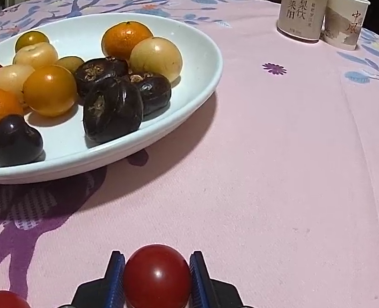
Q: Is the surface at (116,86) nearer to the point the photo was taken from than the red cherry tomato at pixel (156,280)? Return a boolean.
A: false
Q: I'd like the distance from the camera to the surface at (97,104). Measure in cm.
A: 16.4
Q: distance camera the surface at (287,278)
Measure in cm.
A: 12.5
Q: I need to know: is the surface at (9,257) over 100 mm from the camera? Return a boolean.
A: true
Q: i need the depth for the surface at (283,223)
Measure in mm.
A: 149
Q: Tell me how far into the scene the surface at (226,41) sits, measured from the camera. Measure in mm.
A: 334
